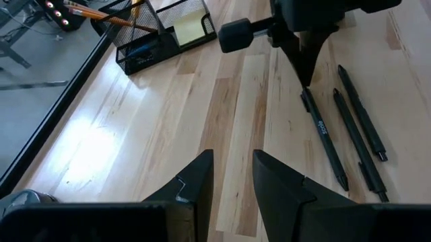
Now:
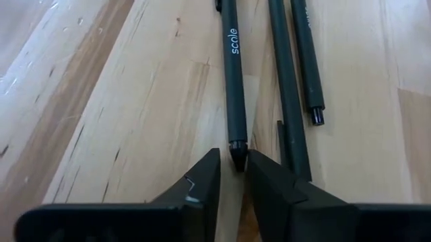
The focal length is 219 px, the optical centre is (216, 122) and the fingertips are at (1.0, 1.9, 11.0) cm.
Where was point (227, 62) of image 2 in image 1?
[321, 138]
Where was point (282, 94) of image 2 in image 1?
[356, 147]
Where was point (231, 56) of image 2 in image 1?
[323, 134]
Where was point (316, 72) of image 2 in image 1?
[375, 132]
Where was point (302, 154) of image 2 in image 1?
[376, 178]
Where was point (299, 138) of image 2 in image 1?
[373, 169]
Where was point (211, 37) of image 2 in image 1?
[308, 126]
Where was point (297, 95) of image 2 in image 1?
[366, 147]
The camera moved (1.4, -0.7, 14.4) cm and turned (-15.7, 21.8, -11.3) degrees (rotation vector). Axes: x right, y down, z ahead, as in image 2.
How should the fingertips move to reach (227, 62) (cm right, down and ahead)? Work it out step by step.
Match in image 1: (321, 138)
Lens distortion: small
Corrected for the turn = (321, 138) rotated by (15.7, -21.8, 11.3) degrees = (232, 89)
Shift in y = 89 - 62 = 27 px
Pixels from centre = 89 - 122 = -33 px
Depth = (focal length * move down - pixels from centre * move ahead) / shift = (219 * (-0.7) - (-33) * 14.4) / 27 = (-153.3 - (-475.2)) / 27 = 321.9 / 27 = 11.9 cm
Right of the camera = (x - centre x) * depth / focal length = (227 - 216) * 11.9 / 219 = 0.6 cm
Down from the camera = (y - centre y) * depth / focal length = (62 - 122) * 11.9 / 219 = -3.3 cm
Offset = (right, down, depth) - fingertips = (0.6, -3.3, 11.9) - (1.0, 1.9, 11.0) = (-0.4, -5.2, 0.9) cm
Is that point where the fingertips would close? no
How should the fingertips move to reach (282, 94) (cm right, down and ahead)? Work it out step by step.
Match in image 1: (356, 147)
Lens distortion: small, but the point shifts too little to triangulate reliably
Depth ≈ 12.0 cm
Right of the camera = (x - centre x) * depth / focal length = (282 - 216) * 12.0 / 219 = 3.6 cm
Down from the camera = (y - centre y) * depth / focal length = (94 - 122) * 12.0 / 219 = -1.5 cm
Offset = (right, down, depth) - fingertips = (3.6, -1.5, 12.0) - (1.0, 1.9, 11.0) = (2.6, -3.4, 1.0) cm
Is that point where the fingertips would close? no
